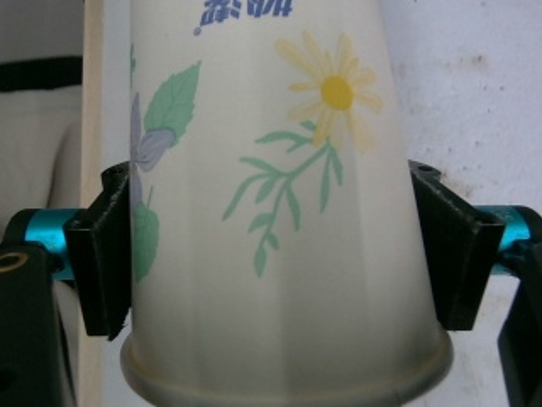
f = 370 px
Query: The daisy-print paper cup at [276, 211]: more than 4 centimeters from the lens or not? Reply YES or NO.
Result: YES.
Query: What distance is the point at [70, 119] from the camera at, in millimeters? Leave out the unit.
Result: 346
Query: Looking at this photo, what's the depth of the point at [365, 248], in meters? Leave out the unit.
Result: 0.062
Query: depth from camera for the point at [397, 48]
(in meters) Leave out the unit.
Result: 0.211
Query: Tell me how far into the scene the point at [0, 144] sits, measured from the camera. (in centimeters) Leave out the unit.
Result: 33.1
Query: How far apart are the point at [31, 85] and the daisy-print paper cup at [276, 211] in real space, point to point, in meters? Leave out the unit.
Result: 0.458
